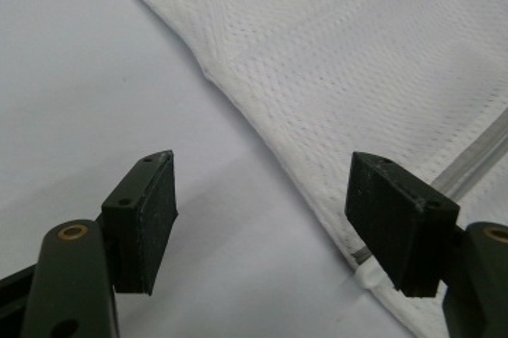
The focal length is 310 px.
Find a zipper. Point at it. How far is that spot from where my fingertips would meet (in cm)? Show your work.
Where the fingertips would meet: pixel (258, 174), depth ≈ 11.2 cm
Zipper: pixel (490, 151), depth ≈ 18.7 cm
Forward = object depth - fingertip depth = 18.7 - 11.2 = 7.5 cm
Right of the fingertips ≈ 15.0 cm
Down from the fingertips ≈ -1.3 cm
Total distance = √(forward² + right² + down²) = √(7.5² + 15.0² + (-1.3)²) = 16.8 cm
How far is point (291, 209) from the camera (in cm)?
14.5
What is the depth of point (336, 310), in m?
0.132
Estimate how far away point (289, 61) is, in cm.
18.4
